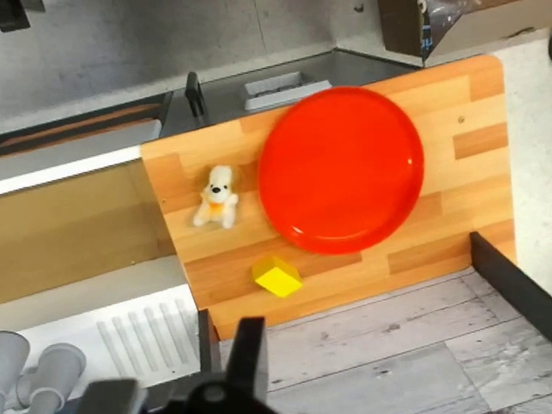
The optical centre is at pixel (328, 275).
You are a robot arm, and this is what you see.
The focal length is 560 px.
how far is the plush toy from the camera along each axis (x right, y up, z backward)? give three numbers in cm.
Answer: (-10.8, 7.7, -56.2)
